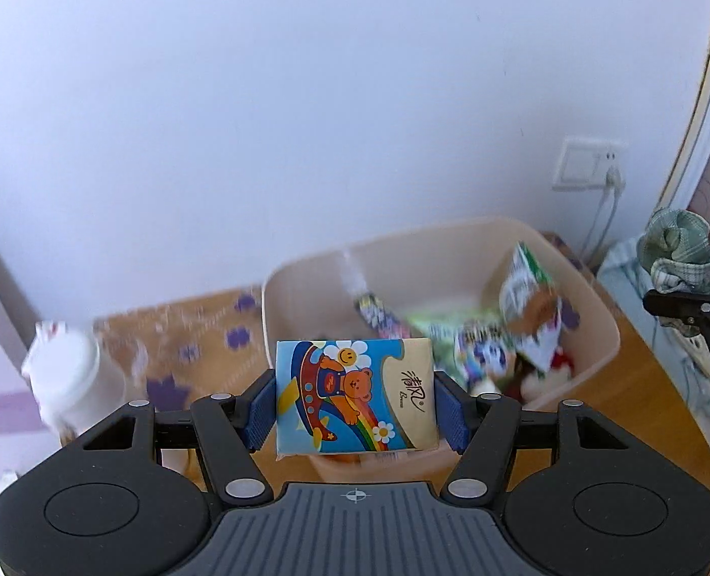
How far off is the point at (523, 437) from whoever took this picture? 9 cm
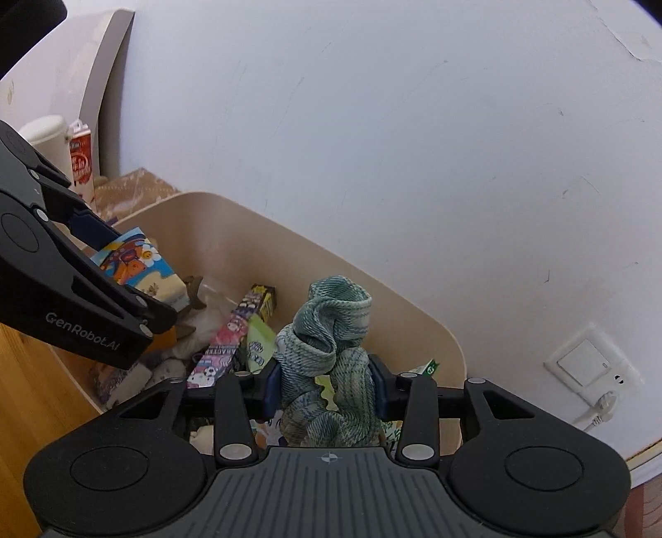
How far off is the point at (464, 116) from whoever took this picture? 21 cm
